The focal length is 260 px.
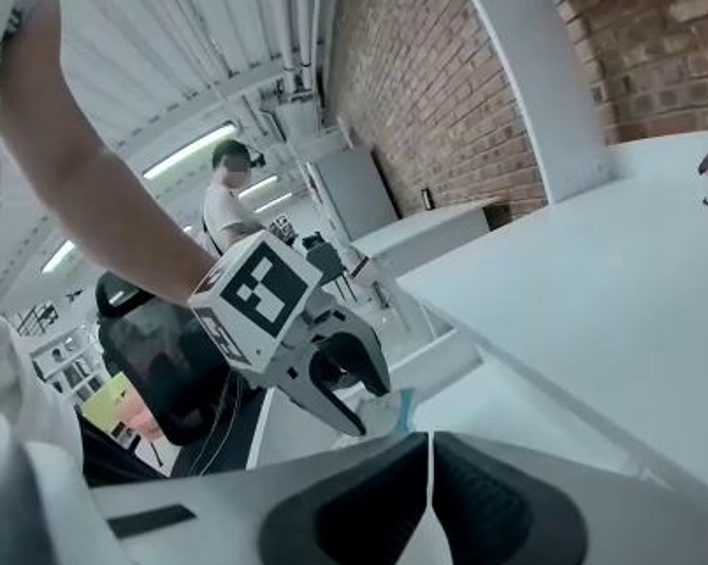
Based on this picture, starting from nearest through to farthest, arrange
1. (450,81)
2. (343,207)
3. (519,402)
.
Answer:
1. (519,402)
2. (450,81)
3. (343,207)

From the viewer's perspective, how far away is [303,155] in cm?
294.6

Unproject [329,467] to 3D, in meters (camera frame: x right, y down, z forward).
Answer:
(-0.010, 0.054, 0.070)

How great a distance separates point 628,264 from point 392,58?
1.696 meters

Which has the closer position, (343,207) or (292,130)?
(343,207)

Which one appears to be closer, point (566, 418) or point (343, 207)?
point (566, 418)

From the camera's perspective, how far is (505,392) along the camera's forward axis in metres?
0.339

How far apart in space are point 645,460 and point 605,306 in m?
0.116

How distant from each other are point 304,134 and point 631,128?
13.583 feet

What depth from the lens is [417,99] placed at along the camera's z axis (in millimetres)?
1268

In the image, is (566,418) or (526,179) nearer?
(566,418)

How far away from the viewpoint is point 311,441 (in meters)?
0.312

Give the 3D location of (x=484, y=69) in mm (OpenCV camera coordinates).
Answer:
(414, -786, 738)

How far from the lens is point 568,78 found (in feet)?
1.214

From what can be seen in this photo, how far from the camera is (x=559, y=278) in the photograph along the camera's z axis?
19.5 centimetres

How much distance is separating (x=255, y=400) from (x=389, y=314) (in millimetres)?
1606

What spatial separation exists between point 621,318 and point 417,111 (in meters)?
1.579

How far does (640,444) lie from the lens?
0.184ft

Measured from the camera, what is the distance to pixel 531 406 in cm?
28.7

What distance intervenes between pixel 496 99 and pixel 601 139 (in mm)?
493

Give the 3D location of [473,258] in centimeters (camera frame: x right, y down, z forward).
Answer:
(16.8, -3.6, 35.1)

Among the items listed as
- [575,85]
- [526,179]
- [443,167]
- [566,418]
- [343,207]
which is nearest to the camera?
[566,418]

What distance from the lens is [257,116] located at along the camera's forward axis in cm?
339.7
